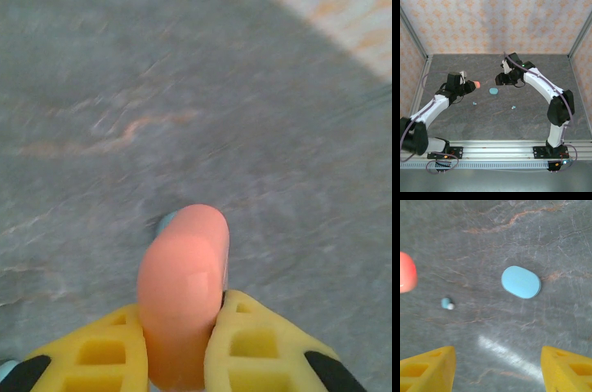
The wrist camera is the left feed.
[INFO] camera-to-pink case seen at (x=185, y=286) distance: 75 millimetres
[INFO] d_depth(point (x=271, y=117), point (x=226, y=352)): 353 millimetres
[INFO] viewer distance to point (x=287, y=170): 414 millimetres
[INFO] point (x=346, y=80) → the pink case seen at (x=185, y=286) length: 627 millimetres
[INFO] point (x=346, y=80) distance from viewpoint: 592 millimetres
